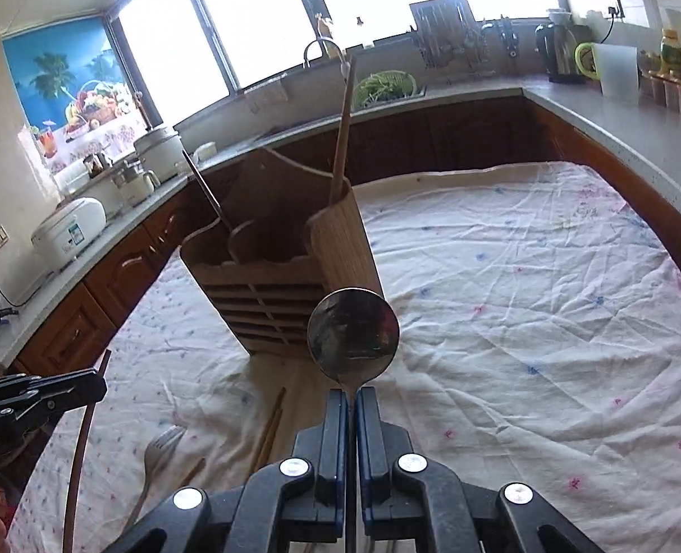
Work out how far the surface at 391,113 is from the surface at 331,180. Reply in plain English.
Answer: The 3D distance between the surface at 391,113 and the surface at 331,180 comes to 39.7 in.
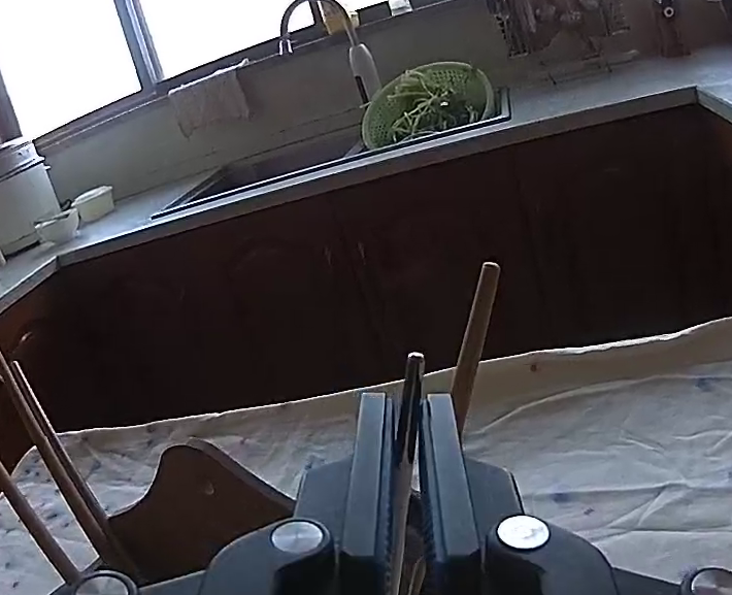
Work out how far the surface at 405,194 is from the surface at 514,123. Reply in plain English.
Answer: The 3D distance between the surface at 405,194 and the surface at 514,123 comes to 9.5 in.
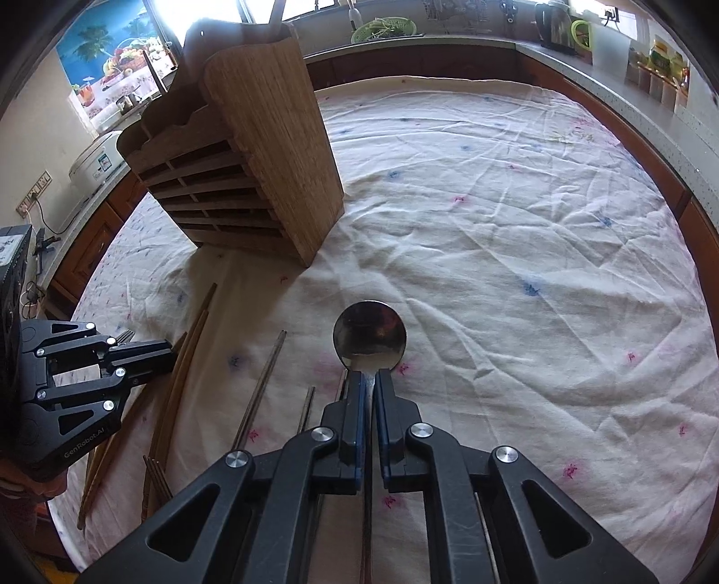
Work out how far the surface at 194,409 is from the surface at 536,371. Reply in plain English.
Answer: The 3D distance between the surface at 194,409 and the surface at 536,371 comes to 7.5 in.
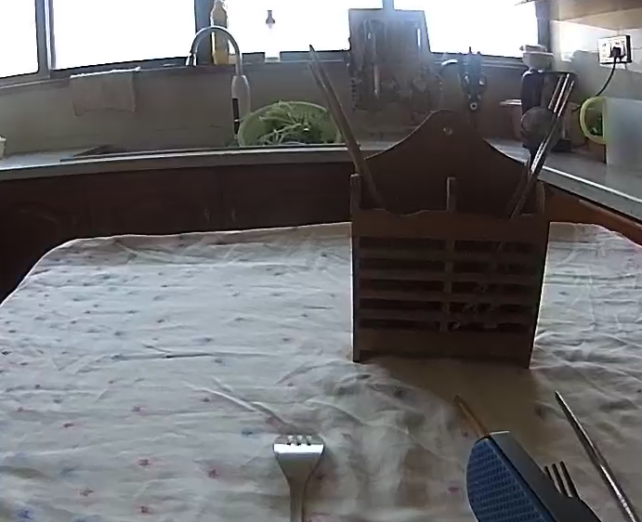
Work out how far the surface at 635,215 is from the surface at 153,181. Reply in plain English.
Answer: The 3D distance between the surface at 635,215 and the surface at 153,181 comes to 43.5 in.
